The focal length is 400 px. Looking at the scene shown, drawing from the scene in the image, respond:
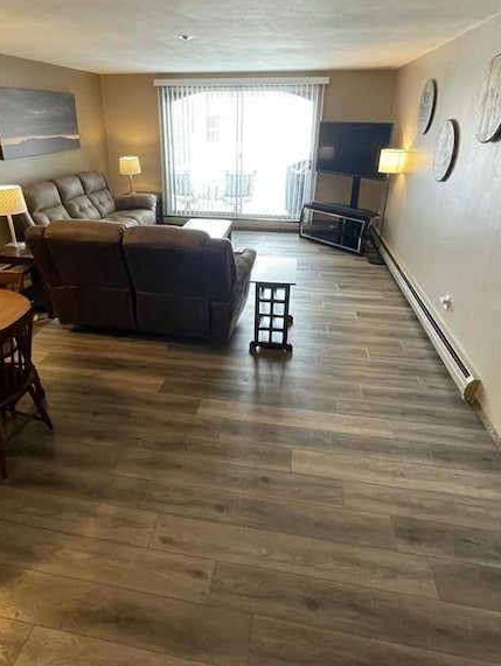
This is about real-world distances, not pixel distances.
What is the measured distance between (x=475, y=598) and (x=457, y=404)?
4.07ft

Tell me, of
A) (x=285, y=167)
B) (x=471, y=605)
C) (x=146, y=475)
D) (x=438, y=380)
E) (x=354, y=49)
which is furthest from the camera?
(x=285, y=167)

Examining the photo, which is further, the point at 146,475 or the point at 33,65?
the point at 33,65

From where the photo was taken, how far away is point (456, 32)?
297cm

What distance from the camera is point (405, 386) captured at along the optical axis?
2.86 meters

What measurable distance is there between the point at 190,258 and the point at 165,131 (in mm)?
4582

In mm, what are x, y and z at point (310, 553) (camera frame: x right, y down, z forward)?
(245, 915, 1826)

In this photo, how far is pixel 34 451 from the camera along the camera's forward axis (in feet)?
7.30

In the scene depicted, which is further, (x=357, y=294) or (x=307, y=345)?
(x=357, y=294)

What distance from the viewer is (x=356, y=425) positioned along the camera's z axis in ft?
8.25

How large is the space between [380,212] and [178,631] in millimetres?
5732

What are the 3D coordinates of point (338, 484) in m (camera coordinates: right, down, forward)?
(0.43, 0.74, 2.13)

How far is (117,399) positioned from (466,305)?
2.49m

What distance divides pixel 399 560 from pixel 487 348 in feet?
4.64

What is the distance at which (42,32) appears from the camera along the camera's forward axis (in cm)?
288

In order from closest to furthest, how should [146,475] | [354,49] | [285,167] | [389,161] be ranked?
[146,475]
[354,49]
[389,161]
[285,167]

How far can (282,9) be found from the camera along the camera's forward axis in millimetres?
2381

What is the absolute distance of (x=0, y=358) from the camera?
1.97 m

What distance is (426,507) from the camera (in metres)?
2.04

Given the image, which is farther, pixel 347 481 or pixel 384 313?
pixel 384 313

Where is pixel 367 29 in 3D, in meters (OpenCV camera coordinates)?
(0.94, -2.45, 2.94)

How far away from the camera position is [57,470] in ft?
6.98

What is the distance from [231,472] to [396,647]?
934mm
